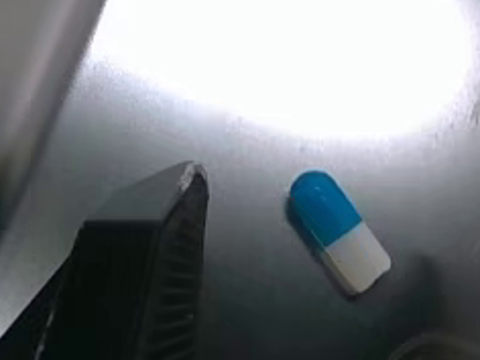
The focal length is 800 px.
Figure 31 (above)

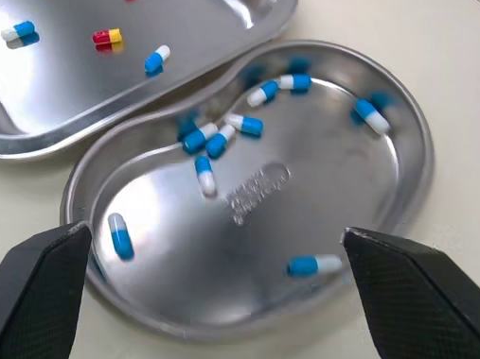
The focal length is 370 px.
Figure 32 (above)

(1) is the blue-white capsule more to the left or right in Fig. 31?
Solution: right
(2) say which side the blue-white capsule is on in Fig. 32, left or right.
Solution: left
